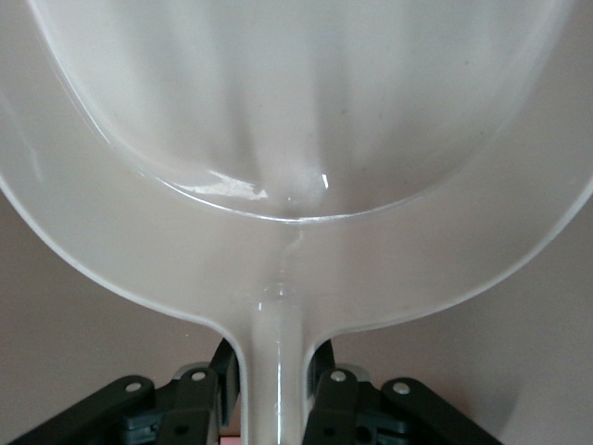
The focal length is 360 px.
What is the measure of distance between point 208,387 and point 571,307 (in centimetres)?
25.6

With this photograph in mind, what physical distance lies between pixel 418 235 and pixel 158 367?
226 millimetres

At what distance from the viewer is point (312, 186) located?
0.562ft

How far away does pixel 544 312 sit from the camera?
0.25 metres

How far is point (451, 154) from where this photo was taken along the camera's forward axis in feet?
0.52

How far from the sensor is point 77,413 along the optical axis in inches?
3.85

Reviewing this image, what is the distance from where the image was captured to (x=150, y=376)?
0.28m

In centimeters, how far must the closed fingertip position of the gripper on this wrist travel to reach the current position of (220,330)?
4.5

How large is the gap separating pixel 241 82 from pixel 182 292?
3.52 inches

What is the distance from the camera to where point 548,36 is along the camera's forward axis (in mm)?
132

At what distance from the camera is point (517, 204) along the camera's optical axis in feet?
0.43

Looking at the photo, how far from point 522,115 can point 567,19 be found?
3.4cm

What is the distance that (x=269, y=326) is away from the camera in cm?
13.4

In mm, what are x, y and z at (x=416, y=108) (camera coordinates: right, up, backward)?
(50, 51, -152)

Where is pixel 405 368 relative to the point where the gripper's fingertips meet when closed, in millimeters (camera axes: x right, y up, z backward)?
(93, -49, -116)

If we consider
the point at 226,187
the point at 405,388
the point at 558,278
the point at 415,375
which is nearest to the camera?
the point at 405,388

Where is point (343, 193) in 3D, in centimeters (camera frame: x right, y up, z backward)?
(2.1, 1.6, -17.2)

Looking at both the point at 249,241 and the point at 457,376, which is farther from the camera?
the point at 457,376

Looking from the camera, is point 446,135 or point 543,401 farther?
point 543,401

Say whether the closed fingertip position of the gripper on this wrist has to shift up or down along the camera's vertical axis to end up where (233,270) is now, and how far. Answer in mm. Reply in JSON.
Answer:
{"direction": "up", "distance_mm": 44}

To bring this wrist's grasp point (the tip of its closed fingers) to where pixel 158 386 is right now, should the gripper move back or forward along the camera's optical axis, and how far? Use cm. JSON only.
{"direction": "forward", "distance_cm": 12.3}

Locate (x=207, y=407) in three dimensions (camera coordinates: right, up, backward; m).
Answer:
(-0.025, -0.049, -0.098)

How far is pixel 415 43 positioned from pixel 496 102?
41 millimetres

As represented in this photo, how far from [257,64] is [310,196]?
2.46 inches

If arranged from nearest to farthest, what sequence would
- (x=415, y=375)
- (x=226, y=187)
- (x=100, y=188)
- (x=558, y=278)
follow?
(x=100, y=188) → (x=226, y=187) → (x=558, y=278) → (x=415, y=375)

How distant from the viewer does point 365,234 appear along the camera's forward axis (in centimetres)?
16.7

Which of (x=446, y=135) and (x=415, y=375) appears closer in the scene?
(x=446, y=135)
